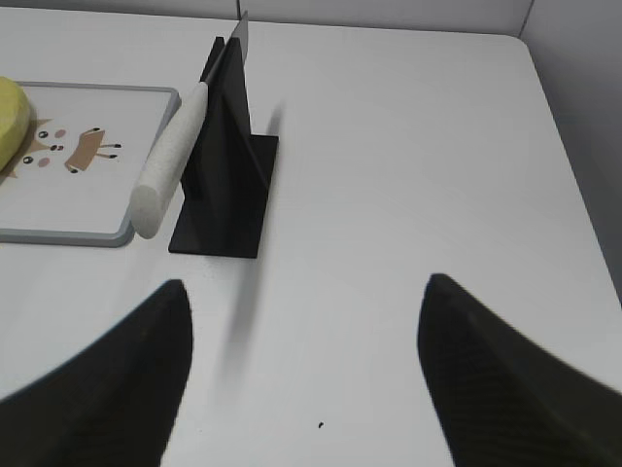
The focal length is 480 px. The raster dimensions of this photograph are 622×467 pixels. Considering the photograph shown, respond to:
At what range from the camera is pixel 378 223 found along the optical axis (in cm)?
44.5

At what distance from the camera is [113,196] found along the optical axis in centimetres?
45.4

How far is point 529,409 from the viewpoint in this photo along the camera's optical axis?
7.3 cm

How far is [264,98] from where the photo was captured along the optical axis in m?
0.56

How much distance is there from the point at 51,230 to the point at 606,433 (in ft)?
1.49

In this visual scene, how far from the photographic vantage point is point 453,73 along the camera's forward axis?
1.951ft

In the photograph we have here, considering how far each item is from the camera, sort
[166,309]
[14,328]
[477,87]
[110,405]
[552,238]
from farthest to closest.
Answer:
[477,87] > [552,238] > [14,328] > [166,309] > [110,405]

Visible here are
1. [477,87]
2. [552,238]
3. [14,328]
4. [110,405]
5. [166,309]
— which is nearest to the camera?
[110,405]

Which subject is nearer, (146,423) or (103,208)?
(146,423)

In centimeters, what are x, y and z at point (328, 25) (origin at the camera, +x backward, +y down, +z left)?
(-67.5, -26.7, -2.3)

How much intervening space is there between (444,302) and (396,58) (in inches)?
21.94

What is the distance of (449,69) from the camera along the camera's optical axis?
0.60 metres

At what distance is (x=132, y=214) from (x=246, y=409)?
164 mm

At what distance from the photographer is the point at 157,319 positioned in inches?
3.83

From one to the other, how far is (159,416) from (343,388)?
0.897 feet

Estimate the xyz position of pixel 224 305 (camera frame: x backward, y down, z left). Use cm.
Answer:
(-39.0, 7.4, 7.2)

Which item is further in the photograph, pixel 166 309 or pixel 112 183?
pixel 112 183

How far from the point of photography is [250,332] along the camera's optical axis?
37.6 centimetres

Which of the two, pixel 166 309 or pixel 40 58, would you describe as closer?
pixel 166 309

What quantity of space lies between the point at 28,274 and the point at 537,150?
50.4cm

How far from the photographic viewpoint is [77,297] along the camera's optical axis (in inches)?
15.47

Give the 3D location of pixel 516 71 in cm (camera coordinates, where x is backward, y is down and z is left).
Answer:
(-59.8, -17.9, -25.3)

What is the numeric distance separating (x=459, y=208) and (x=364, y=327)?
0.16m
